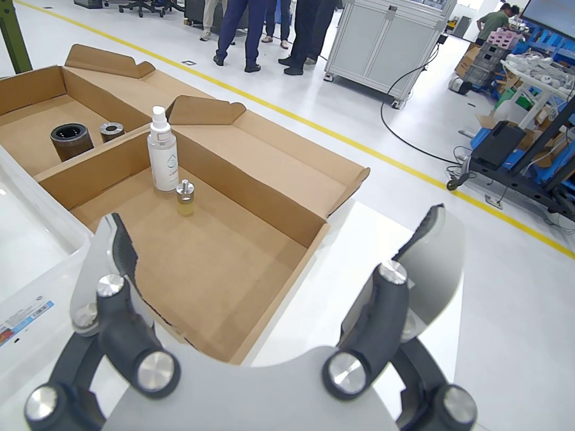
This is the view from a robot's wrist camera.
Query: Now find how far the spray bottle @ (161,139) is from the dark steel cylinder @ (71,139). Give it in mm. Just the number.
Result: 143
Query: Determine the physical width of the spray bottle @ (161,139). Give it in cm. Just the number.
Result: 3.8
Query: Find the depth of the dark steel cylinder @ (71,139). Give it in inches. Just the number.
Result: 14.6
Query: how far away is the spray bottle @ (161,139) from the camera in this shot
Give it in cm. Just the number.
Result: 35.4
